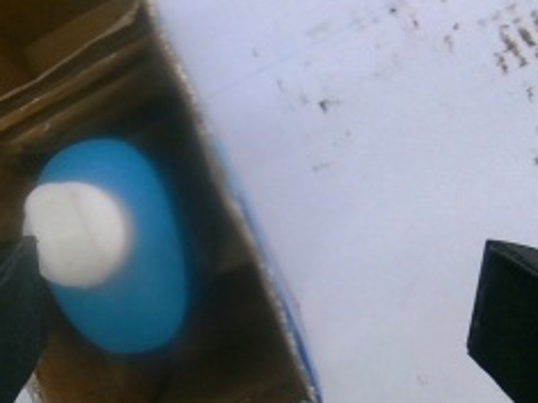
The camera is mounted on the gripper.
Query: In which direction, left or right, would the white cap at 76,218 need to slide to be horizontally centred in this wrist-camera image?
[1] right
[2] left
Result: [1] right
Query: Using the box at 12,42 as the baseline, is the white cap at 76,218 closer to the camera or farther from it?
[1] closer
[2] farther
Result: [1] closer
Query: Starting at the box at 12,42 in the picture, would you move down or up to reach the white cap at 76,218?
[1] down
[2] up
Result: [1] down
